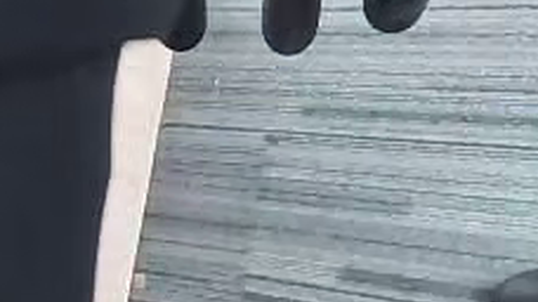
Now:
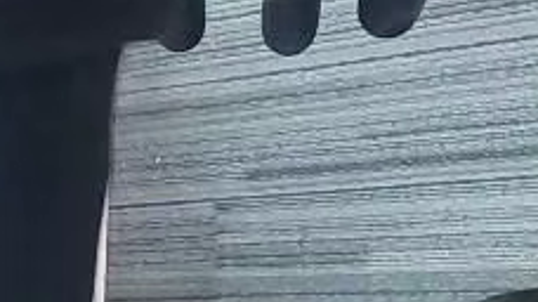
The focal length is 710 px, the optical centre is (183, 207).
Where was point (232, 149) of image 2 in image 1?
[291, 82]
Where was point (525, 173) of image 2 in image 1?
out of view
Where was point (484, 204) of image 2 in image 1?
out of view
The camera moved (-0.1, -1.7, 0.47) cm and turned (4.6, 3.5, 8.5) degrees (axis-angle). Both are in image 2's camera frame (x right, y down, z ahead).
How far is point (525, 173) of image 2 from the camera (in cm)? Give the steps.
In image 1: out of view, so can't triangulate
Depth ≈ 57.8 cm
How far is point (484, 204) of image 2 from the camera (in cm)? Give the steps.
In image 1: out of view, so can't triangulate
Depth ≈ 58.6 cm
